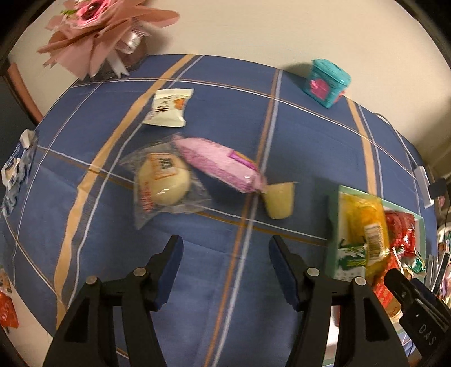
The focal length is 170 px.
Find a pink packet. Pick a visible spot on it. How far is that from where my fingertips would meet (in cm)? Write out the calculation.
Where the fingertips would meet: at (224, 239), depth ≈ 13.1 cm
Pink packet: at (218, 161), depth ≈ 16.4 cm
Forward = object depth - fingertip depth = 16.4 - 13.1 = 3.3 cm
Right of the fingertips ≈ -0.6 cm
Down from the fingertips ≈ -6.6 cm
Straight-line distance = √(forward² + right² + down²) = √(3.3² + (-0.6)² + (-6.6)²) = 7.4 cm
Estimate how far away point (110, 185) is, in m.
0.194
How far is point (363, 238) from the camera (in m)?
0.150
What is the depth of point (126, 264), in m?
0.160
